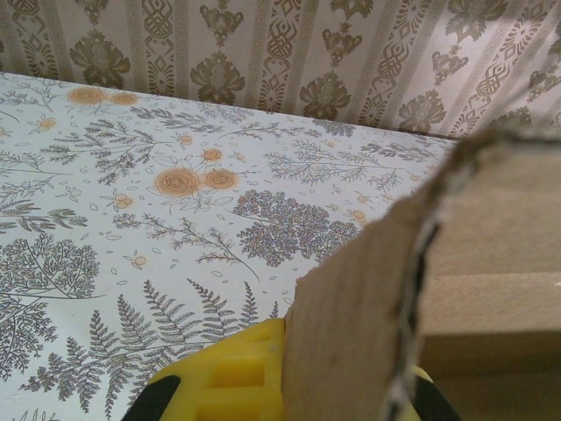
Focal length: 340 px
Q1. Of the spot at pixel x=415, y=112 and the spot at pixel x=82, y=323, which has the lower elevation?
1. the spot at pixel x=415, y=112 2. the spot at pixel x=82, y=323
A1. 2

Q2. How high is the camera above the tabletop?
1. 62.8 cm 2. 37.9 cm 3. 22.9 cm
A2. 3

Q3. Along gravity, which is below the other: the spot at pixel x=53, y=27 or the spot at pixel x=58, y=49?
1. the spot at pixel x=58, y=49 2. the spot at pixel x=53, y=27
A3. 1

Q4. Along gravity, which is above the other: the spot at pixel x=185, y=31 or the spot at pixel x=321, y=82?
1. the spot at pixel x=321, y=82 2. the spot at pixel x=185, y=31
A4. 2

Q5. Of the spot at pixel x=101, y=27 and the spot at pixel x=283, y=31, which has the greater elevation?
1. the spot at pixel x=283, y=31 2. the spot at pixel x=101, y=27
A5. 1

